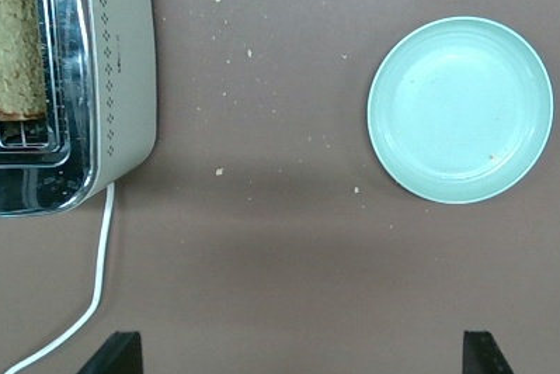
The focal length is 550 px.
Q: What is the full left/right, up/down, forward/back move of the jaws toward the toaster at <110, 47> (cm)?
A: left by 17.3, then up by 11.0, then forward by 27.9
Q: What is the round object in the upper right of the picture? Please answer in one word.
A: Plate
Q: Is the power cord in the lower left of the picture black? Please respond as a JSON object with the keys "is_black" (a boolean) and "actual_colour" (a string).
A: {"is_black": false, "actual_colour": "white"}
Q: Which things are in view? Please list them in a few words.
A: Toaster, bread, cord, plate, crumbs, gripper fingers
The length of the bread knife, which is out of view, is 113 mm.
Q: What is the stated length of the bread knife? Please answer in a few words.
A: 113 mm
